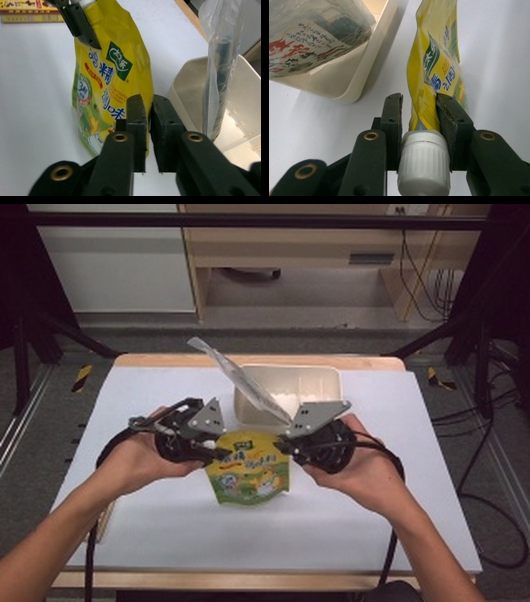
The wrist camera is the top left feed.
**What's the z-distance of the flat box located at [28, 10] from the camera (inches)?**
13.8 in or so.

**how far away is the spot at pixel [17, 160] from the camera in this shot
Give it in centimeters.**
Close to 23.7 cm.

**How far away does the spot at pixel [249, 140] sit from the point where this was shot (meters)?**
About 0.331 m from the camera.

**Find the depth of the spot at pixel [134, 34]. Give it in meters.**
Its depth is about 0.113 m.

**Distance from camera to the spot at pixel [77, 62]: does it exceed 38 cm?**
No.

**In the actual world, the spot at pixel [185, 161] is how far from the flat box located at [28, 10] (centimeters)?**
It's about 41.5 cm.

